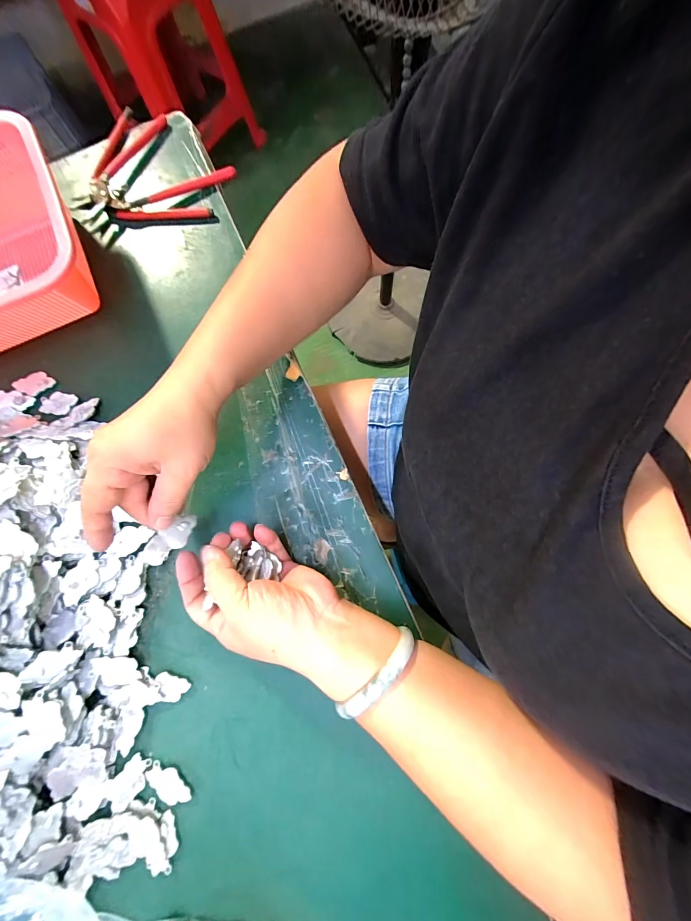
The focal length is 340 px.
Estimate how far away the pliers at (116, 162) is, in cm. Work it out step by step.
Opposite edges: (164, 116), (91, 219)
Actual size across the view ~ 13.6 cm
Size in the image = sqrt((164 - 91)**2 + (219 - 116)**2) = 126 px
Depth = focal length * actual size / size in the image = 340 * 13.6 / 126 = 36.7 cm
